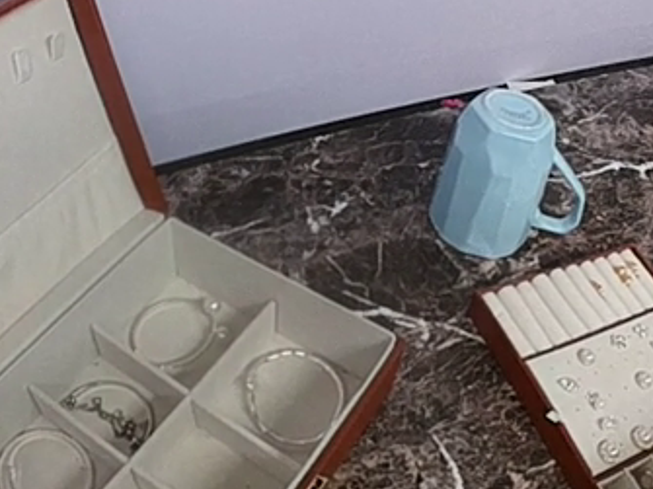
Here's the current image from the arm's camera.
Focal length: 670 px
depth reading for the spot at (256, 300): 0.42 m
depth reading for the spot at (632, 193): 0.58 m
depth reading for the spot at (556, 302): 0.45 m
